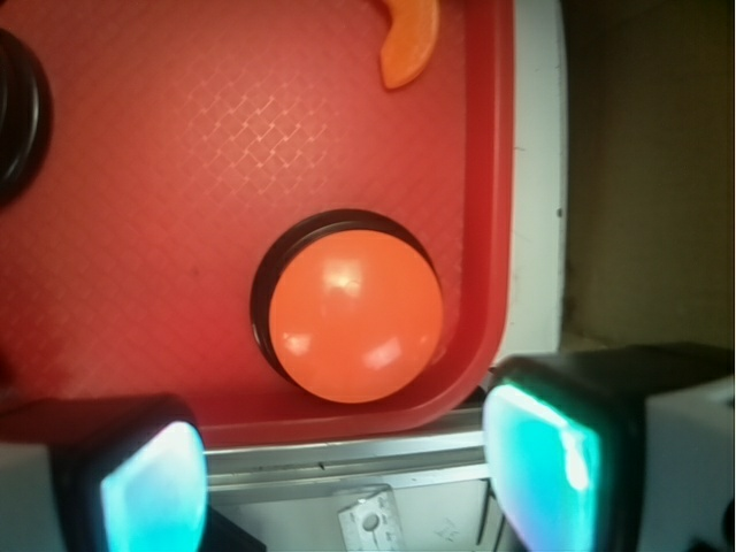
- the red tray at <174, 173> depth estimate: 15.7 cm.
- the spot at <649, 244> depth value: 16.6 cm.
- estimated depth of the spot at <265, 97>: 15.9 cm.
